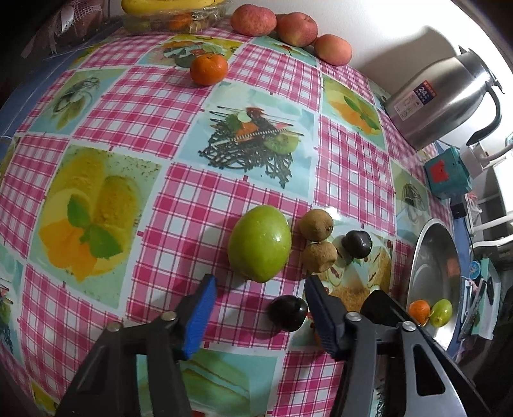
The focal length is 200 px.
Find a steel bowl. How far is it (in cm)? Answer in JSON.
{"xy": [421, 278], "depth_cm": 20.1}
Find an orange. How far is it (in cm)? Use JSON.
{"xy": [209, 68], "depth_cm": 14.2}
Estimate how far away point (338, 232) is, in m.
0.169
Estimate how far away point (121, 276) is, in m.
0.110
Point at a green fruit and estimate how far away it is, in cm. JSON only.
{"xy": [260, 239], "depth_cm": 11.0}
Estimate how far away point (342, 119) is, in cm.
21.3
